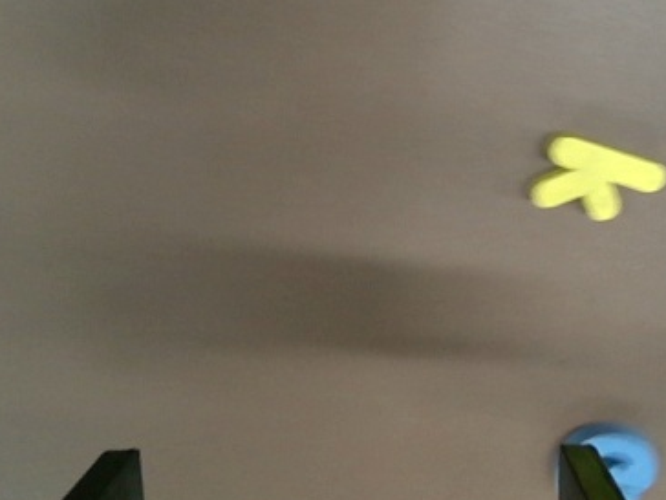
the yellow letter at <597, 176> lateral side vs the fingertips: Right.
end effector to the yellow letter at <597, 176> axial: 4.5 centimeters.
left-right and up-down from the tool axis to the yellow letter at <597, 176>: Right by 6.8 centimeters, up by 6.3 centimeters.
